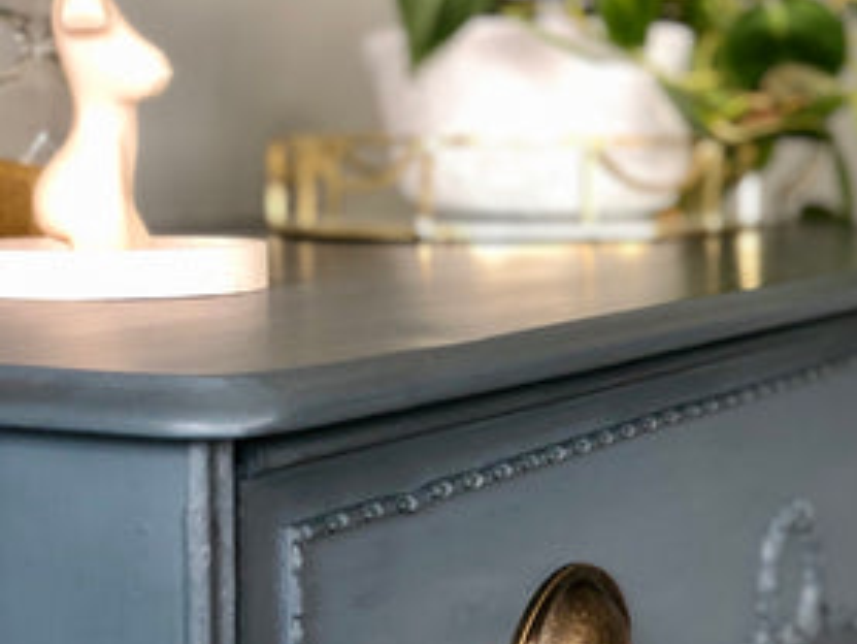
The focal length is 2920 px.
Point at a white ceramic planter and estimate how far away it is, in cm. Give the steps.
Position in the image: (533, 122)
Edge pixels: (375, 103), (688, 140)
Span in the image = √((688 - 375)² + (140 - 103)²) = 315 px
True span ≈ 15.0 cm
Distance from the camera = focal length × true span / span in the image = 2920 × 15.0 / 315 = 139.0 cm
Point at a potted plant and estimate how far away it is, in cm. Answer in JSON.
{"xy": [734, 17], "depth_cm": 144.4}
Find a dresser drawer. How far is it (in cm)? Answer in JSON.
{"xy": [462, 568], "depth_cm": 95.3}
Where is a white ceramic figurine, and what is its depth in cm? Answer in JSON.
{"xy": [100, 103], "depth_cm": 103.1}
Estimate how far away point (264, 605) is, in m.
0.88
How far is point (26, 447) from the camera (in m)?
0.87
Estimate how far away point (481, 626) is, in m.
0.96
